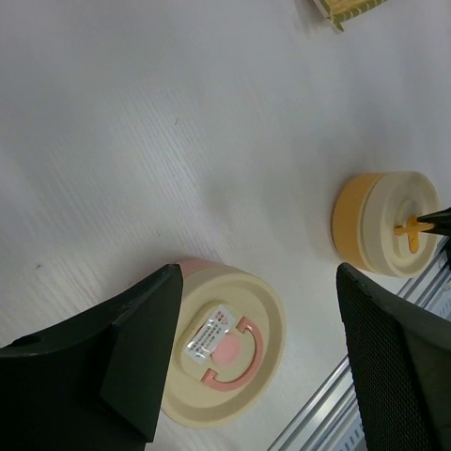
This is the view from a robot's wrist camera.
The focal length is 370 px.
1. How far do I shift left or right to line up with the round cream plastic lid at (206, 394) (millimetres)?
Close to 35 millimetres left.
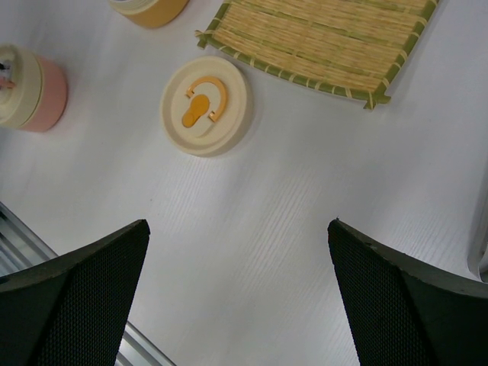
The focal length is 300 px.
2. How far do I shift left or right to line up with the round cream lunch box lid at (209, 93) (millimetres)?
Close to 35 millimetres left.
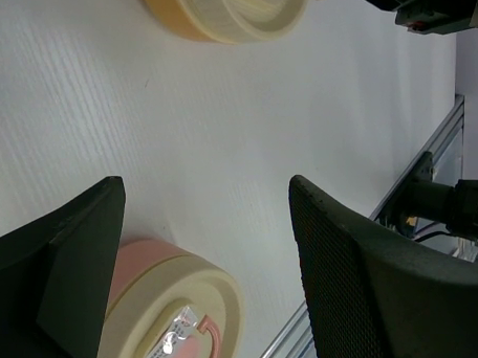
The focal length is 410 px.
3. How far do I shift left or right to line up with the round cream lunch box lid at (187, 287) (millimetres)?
Close to 9 millimetres left.
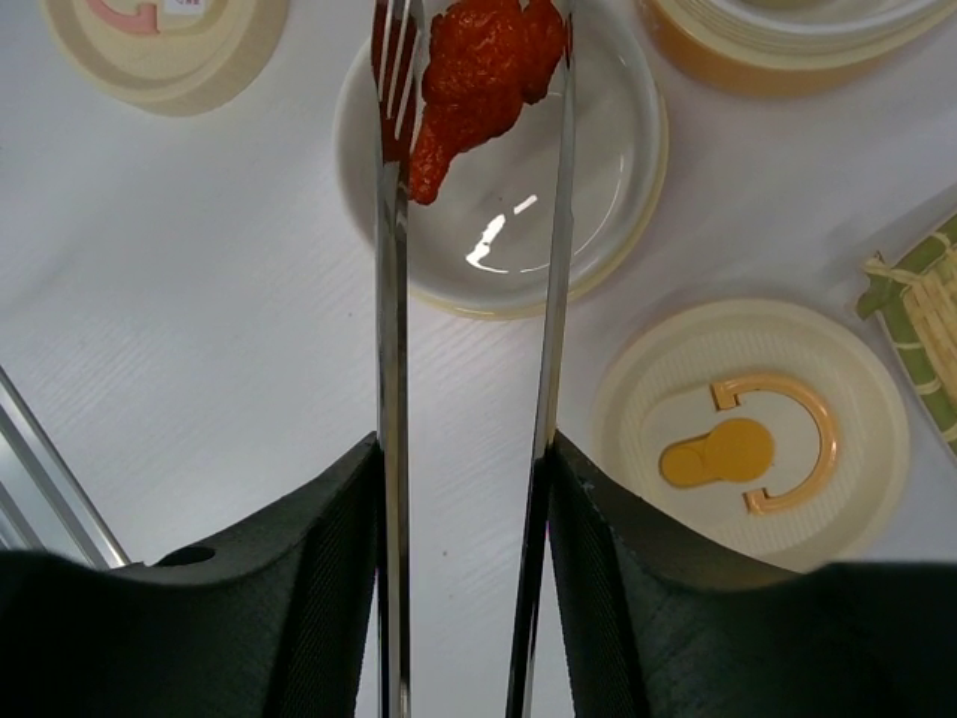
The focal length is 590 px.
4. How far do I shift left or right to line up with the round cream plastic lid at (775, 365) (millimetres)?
Close to 116 millimetres right.
